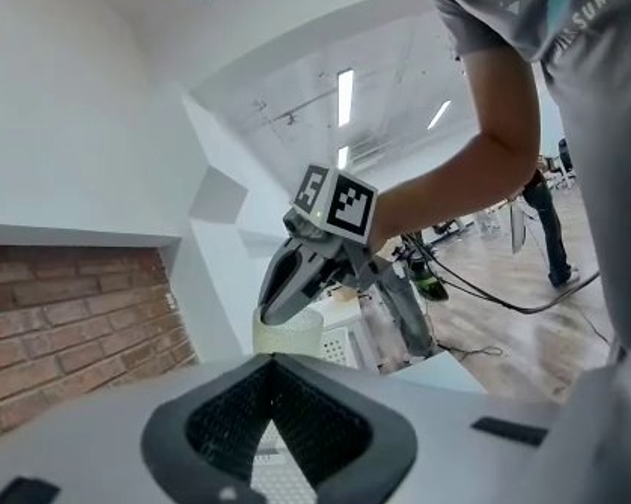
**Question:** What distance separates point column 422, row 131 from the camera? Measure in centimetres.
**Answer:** About 497.8 centimetres

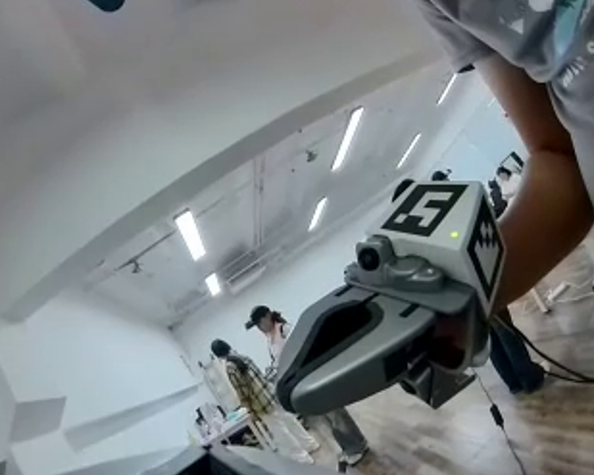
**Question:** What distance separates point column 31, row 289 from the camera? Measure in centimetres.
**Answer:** About 103.4 centimetres

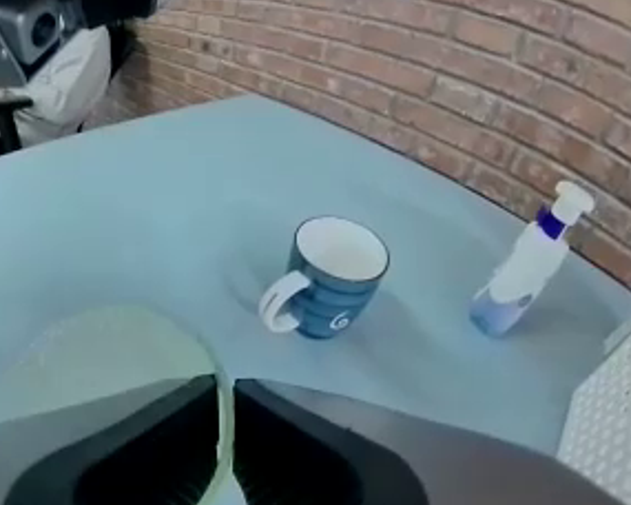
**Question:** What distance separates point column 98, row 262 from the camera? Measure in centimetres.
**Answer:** About 30.6 centimetres

